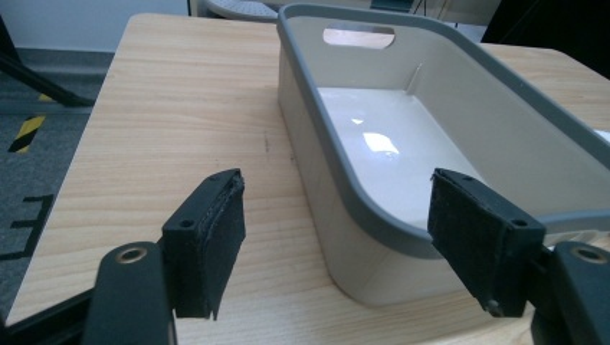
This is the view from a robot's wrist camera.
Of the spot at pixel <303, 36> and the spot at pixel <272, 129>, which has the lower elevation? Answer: The spot at pixel <272, 129>
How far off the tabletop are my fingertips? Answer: 103 millimetres
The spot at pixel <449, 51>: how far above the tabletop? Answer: 70 millimetres
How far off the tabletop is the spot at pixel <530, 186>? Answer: 33 millimetres
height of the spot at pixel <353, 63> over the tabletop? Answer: 35 millimetres
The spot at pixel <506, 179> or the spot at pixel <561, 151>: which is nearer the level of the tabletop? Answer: The spot at pixel <506, 179>
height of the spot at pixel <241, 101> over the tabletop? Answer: 0 millimetres
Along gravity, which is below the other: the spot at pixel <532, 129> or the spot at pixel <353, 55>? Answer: The spot at pixel <353, 55>
